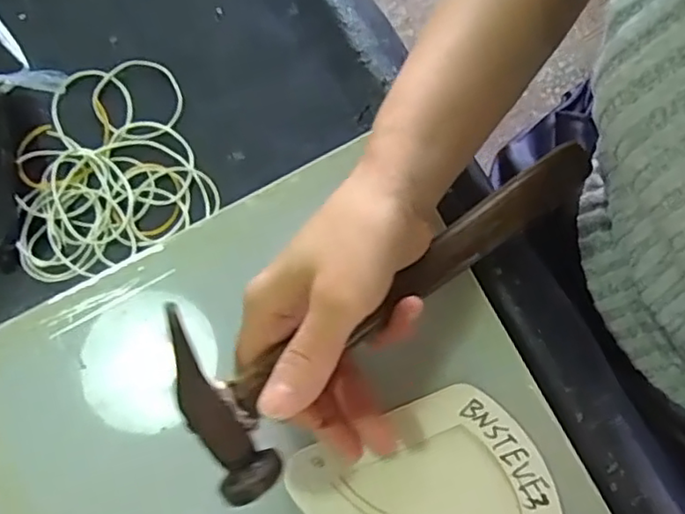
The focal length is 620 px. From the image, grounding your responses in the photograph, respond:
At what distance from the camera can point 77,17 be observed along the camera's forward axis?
1.399ft

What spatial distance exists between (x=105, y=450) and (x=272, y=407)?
5.83 inches

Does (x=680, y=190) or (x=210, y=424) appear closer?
(x=680, y=190)

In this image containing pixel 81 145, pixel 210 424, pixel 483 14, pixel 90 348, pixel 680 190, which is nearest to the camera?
pixel 680 190

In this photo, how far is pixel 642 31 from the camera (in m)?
0.227

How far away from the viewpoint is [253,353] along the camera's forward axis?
27.9cm

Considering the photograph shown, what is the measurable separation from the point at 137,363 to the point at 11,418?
0.074 metres

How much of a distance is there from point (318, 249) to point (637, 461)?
20.9cm

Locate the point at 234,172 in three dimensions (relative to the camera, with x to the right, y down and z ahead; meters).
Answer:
(-0.065, -0.051, 0.386)

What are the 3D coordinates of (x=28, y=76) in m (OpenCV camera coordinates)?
(-0.194, -0.112, 0.402)

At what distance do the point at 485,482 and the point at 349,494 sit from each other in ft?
0.227

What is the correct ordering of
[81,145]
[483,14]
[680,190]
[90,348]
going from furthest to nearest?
[81,145]
[90,348]
[483,14]
[680,190]

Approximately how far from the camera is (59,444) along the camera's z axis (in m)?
0.349

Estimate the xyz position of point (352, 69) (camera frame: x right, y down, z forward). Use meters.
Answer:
(0.007, -0.116, 0.385)

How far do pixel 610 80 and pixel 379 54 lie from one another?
17.4 centimetres

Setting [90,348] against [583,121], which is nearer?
[90,348]

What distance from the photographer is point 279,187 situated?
0.359m

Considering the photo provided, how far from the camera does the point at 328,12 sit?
39.6 cm

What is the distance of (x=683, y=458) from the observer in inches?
15.90

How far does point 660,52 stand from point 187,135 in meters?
0.272

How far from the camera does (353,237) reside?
0.255 meters

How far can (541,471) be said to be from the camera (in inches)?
12.15
